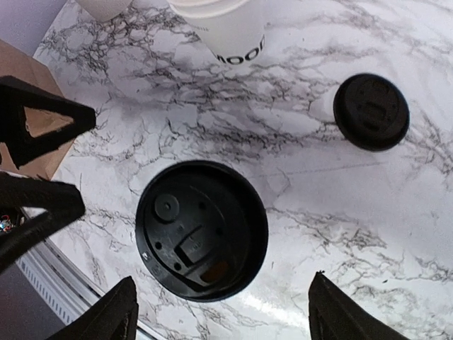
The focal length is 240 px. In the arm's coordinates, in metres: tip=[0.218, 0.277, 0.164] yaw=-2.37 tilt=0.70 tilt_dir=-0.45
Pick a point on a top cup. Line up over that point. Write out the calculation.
Top cup: pixel (228, 25)
Spot straight below the gripper: (239, 274)
Offset right in the image ≈ -0.008 m
Offset up in the image ≈ 0.194 m
Image right, in the arm's axes = (cos(yaw), sin(yaw)) = (cos(-2.37), sin(-2.37)) = (-0.717, -0.697)
Image up, in the arm's axes = (-sin(yaw), cos(yaw)) = (0.697, -0.717)
Move = offset right × image right + offset up × image up = -0.008 × (-0.717, -0.697) + 0.194 × (0.697, -0.717) = (0.141, -0.134) m
Target = tip + move = (0.218, 0.277) + (0.141, -0.134) = (0.359, 0.143) m
Length of the move = √(0.141² + (-0.134)²) = 0.195 m
Lined up before the move (within 0.02 m)? 0.195 ≥ 0.02, so no
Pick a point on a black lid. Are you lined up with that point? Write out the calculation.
Black lid: pixel (370, 108)
Spot straight below the gripper: (239, 274)
Offset right in the image ≈ 0.121 m
Offset up in the image ≈ 0.131 m
Image right, in the arm's axes = (cos(yaw), sin(yaw)) = (cos(-2.37), sin(-2.37)) = (-0.717, -0.697)
Image up, in the arm's axes = (-sin(yaw), cos(yaw)) = (0.697, -0.717)
Move = offset right × image right + offset up × image up = 0.121 × (-0.717, -0.697) + 0.131 × (0.697, -0.717) = (0.005, -0.178) m
Target = tip + move = (0.218, 0.277) + (0.005, -0.178) = (0.223, 0.099) m
Length of the move = √(0.005² + (-0.178)²) = 0.178 m
Lined up (within 0.02 m)? 0.178 ≥ 0.02, so no
